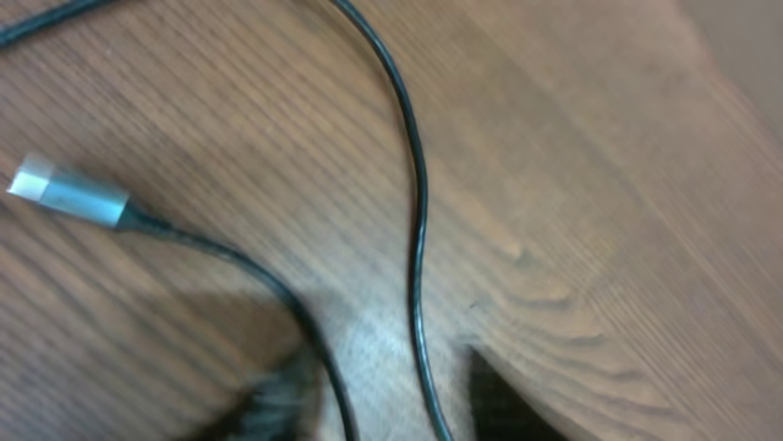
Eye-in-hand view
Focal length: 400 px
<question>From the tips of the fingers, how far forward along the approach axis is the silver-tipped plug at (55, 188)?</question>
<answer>roughly 5.5 cm</answer>
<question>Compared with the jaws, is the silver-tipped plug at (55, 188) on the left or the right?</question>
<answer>left</answer>
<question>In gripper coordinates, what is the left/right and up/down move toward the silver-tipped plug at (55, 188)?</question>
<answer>11.5 cm left, 2.3 cm up</answer>
